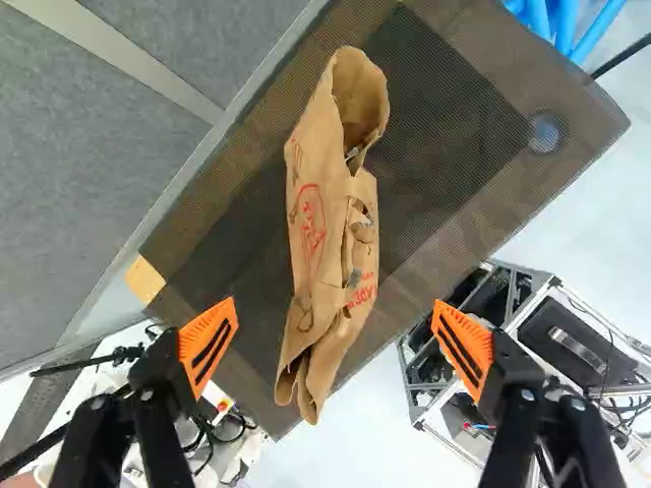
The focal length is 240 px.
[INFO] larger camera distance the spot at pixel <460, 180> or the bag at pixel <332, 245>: The spot at pixel <460, 180>
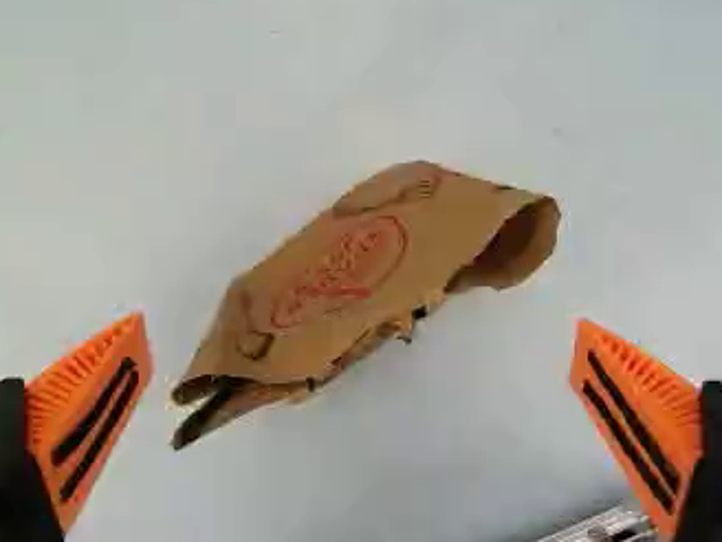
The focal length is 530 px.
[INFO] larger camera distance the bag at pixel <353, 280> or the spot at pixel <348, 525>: The spot at pixel <348, 525>
